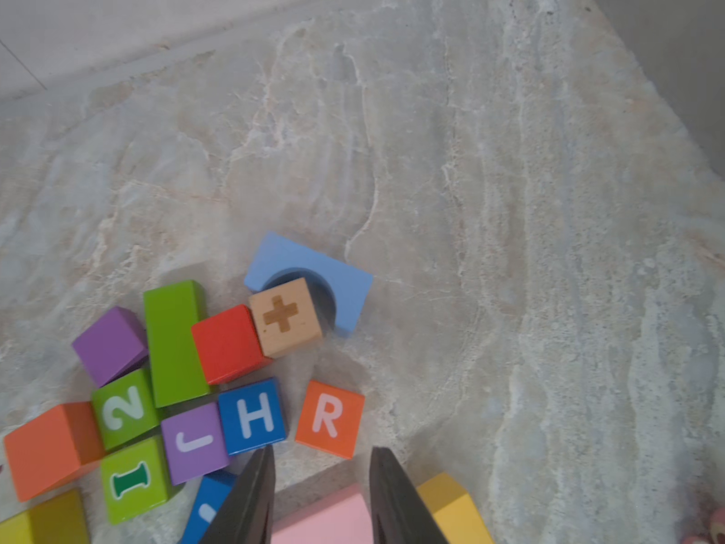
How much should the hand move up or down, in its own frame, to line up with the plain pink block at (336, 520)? The up/down offset of the plain pink block at (336, 520) from the tool axis, in the gripper frame, is 6.9 centimeters down.
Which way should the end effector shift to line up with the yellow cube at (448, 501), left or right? To reach the yellow cube at (448, 501), the hand has to go right.
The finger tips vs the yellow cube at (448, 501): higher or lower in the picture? The finger tips are higher in the picture.
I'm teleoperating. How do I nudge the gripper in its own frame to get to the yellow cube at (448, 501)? The TCP reaches the yellow cube at (448, 501) after a tool-frame translation of 5.6 centimeters right, 5.1 centimeters down and 2.0 centimeters forward.
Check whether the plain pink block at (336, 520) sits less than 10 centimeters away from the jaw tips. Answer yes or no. yes
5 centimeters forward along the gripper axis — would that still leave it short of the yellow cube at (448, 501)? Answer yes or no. no
